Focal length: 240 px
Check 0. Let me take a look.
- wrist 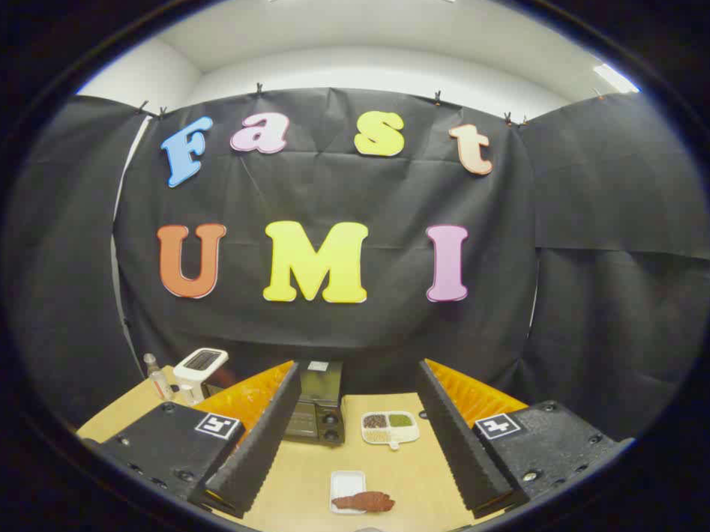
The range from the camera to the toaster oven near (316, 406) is 16.5 inches.
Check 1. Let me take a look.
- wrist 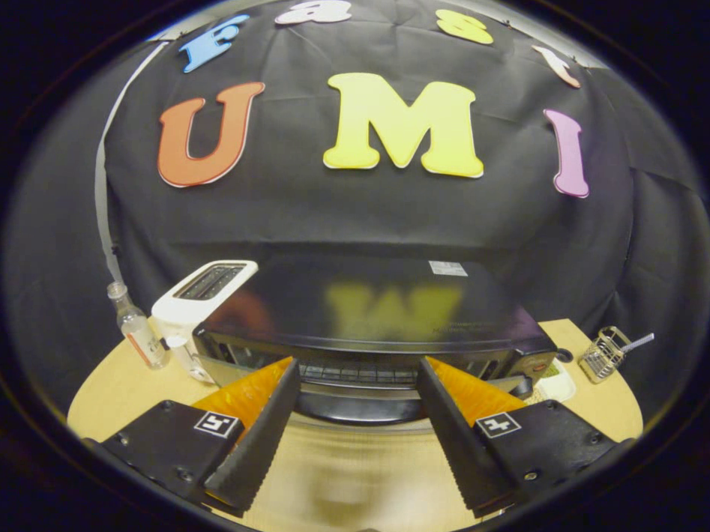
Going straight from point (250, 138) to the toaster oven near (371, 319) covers 20.5 inches.
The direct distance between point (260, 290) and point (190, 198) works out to 16.6 inches.
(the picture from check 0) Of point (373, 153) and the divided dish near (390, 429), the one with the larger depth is point (373, 153).
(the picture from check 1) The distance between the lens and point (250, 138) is 17.2 inches.
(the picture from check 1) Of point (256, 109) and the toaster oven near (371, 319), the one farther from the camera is point (256, 109).
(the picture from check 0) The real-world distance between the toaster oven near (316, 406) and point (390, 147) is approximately 37.7 inches.
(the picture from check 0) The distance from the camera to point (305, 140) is 30.9 inches.
